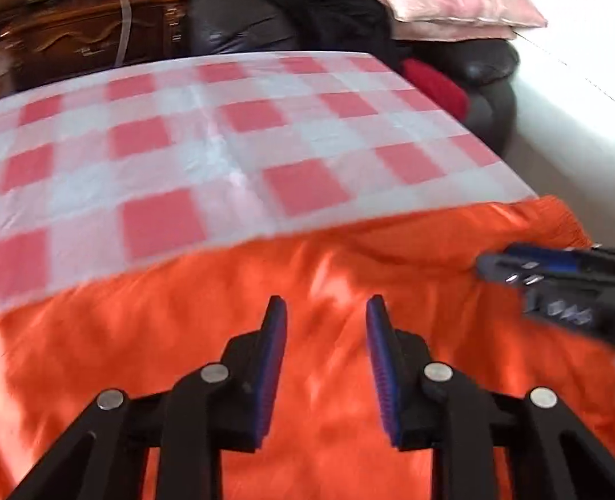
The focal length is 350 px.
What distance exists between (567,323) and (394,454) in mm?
100

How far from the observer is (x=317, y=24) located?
634mm

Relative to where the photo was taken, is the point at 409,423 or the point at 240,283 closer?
the point at 409,423

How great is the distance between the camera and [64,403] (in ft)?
0.426

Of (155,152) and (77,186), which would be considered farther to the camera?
(155,152)

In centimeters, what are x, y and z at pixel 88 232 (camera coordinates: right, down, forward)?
(-15.3, -0.9, 21.3)

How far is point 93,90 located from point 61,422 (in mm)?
360

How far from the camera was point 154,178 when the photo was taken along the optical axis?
10.02 inches

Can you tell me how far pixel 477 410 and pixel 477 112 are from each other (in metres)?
0.932

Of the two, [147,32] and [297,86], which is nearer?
[297,86]

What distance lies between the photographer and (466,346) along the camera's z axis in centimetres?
18.1

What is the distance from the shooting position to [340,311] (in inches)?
7.34

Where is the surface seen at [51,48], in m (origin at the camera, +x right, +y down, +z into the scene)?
(-0.729, -0.532, 0.668)

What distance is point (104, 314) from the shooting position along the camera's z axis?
0.516 feet

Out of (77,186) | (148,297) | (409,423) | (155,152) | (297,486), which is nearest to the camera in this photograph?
(409,423)

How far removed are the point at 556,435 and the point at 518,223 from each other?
231 mm

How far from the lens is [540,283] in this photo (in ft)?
0.445

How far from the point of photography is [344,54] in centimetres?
49.0

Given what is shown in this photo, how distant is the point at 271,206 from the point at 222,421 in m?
0.201

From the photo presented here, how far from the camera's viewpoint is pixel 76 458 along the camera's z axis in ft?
0.165

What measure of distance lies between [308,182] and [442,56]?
2.734 ft

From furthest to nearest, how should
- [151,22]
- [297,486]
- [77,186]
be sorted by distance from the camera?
[151,22]
[77,186]
[297,486]

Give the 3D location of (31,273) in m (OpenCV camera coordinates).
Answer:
(-0.185, 0.020, 0.183)
